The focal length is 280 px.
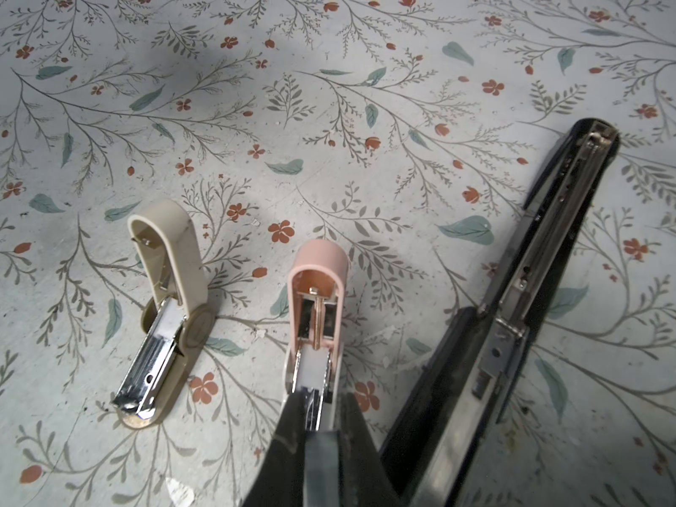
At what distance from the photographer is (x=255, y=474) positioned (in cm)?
14.0

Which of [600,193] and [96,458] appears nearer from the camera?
[96,458]

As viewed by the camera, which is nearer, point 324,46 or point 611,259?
point 611,259

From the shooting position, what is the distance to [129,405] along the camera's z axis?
0.440 feet

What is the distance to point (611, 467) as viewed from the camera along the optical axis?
0.469ft

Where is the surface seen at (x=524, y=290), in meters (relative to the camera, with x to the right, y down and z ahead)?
(0.091, 0.017, 0.146)

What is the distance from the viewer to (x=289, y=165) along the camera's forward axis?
208 millimetres

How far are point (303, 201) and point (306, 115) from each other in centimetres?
7.6

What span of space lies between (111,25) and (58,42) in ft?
0.178

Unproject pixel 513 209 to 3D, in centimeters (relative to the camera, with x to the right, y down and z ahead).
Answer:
(11.4, -2.7, 19.2)

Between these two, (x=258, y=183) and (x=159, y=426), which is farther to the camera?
(x=258, y=183)

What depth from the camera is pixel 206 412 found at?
0.492 feet

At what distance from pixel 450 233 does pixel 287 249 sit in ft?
0.345

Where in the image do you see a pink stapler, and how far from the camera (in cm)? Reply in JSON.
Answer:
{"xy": [316, 307], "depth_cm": 12.6}

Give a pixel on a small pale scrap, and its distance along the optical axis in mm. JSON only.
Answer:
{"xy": [181, 489], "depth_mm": 138}

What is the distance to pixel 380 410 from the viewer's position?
5.93 inches

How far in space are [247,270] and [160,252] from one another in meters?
0.056

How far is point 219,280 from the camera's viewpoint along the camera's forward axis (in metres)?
0.176

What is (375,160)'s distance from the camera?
0.684 feet
